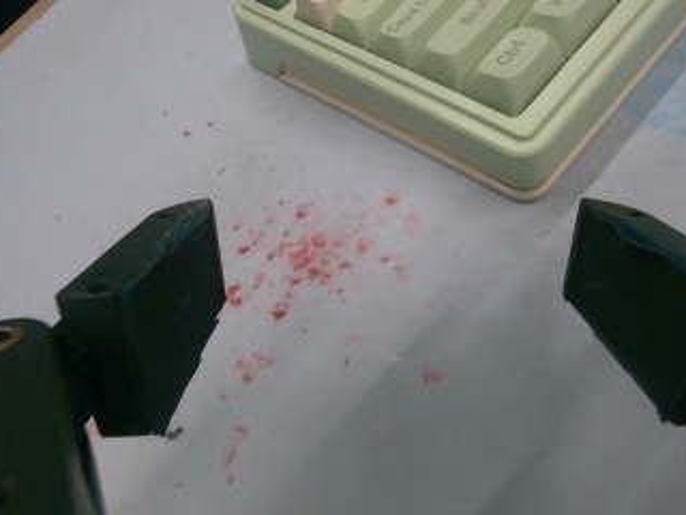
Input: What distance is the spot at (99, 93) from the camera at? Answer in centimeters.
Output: 25.7 cm.
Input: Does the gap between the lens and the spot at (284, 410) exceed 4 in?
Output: Yes.
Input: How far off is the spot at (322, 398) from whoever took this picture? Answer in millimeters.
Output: 129 mm.
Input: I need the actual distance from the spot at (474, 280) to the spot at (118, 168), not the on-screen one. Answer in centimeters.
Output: 17.2 cm.
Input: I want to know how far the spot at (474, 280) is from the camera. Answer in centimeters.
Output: 12.6 cm.
